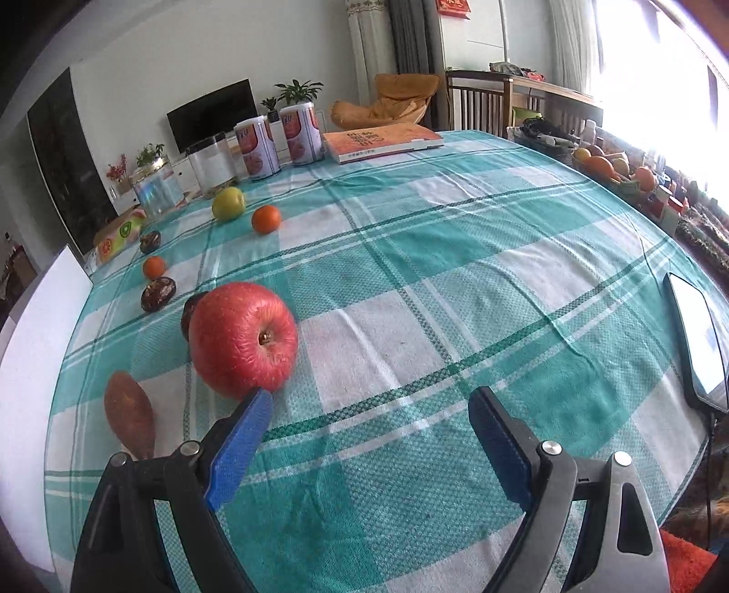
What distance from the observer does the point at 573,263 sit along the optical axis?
20.8cm

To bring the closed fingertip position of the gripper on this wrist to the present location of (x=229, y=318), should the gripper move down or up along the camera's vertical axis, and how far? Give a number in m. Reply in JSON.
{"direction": "up", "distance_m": 0.034}

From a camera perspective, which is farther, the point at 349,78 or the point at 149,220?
the point at 349,78

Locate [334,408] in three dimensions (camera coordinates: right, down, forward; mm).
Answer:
(-20, 54, 153)

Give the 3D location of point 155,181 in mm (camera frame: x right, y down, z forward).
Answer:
(-400, -249, 368)

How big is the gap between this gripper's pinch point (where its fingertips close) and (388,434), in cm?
3.1

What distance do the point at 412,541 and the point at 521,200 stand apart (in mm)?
357

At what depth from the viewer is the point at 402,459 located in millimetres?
129

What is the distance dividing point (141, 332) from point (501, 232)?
38.1 cm

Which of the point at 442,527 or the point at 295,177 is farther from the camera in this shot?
the point at 295,177

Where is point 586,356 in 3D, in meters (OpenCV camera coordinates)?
(0.148, 0.029, 0.147)

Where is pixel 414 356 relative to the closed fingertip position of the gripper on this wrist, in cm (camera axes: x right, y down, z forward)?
(2.7, -1.0, 4.2)

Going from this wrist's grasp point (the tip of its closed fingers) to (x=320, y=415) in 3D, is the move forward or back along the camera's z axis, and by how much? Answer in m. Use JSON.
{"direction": "forward", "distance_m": 0.022}

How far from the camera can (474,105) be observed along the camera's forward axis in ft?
5.25

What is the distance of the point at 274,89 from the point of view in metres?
1.93

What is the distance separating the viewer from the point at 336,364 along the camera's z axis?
0.569 ft

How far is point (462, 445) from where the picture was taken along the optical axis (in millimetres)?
128

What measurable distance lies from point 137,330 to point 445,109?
8.331 ft

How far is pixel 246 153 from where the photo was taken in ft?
1.36

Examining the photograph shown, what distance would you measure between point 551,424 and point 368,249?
203 millimetres

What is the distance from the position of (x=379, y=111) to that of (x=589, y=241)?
2174 mm

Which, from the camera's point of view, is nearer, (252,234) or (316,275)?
(316,275)

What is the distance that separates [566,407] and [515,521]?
0.07 metres

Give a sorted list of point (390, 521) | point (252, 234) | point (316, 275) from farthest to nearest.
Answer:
point (252, 234), point (316, 275), point (390, 521)

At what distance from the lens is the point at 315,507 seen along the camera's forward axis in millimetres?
115

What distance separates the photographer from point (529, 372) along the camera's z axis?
150 mm

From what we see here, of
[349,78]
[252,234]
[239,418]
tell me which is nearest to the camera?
[239,418]
